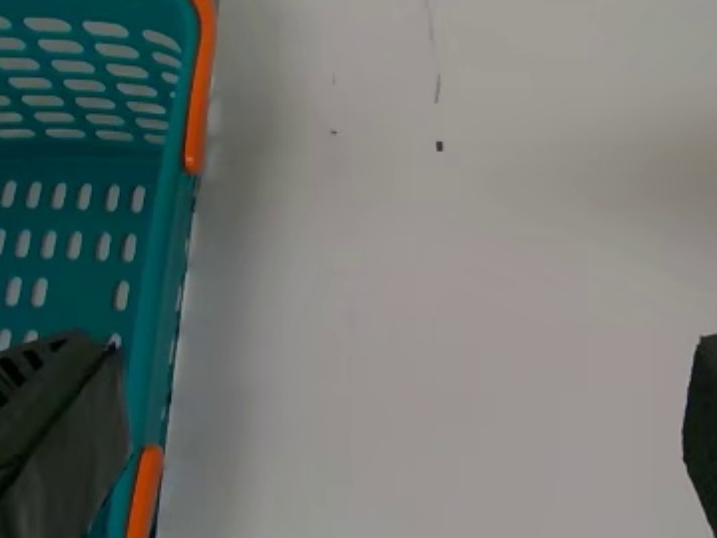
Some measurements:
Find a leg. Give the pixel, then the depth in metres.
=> No leg in this image
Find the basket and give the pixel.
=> (162, 258)
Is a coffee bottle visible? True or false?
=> False
